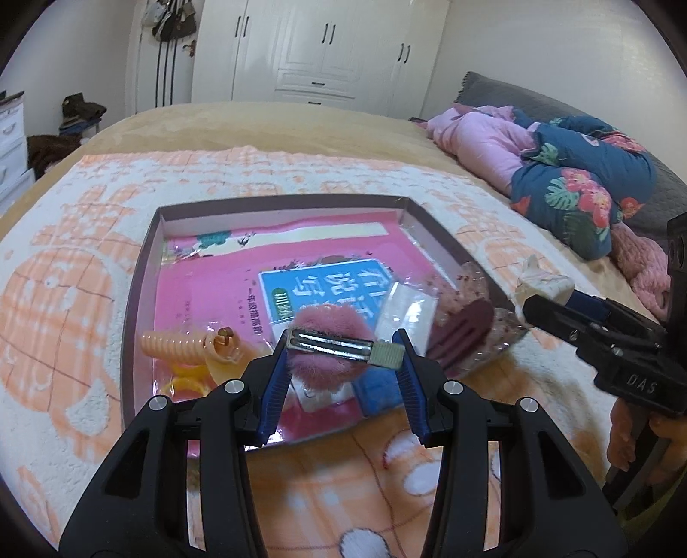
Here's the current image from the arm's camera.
- Depth check: which is nearer the camera, the spot at pixel column 291, row 492 or the spot at pixel column 361, row 313?
- the spot at pixel column 291, row 492
- The box seen at column 142, row 258 vs the spot at pixel column 159, row 125: is the first one farther from the camera?
- no
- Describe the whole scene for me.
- A black gripper holds a pink fluffy hair clip by its metal part over an open box with a pink bottom, which has hair clips and a blue card in it. The box sits on a bed with an orange and white patterned sheet, and a second gripper at the right holds a small pale item. Behind the bed are white cabinets, and there's a bunched-up floral blanket at the upper right.
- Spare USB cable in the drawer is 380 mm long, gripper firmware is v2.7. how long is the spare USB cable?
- 380 mm
- What's the camera's distance to the spot at pixel column 269, row 465?
- 4.6 in
- I need to know: is the pink fluffy clip seen at column 329, row 350 nearer the camera than the dark red comb clip seen at column 462, row 335 is?
- yes
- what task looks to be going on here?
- Hair clips are being picked from or placed into the box with two grippers.
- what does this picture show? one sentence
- Two black grippers working over an open box of hair clips on a bed, with the nearer one holding a pink fluffy clip.
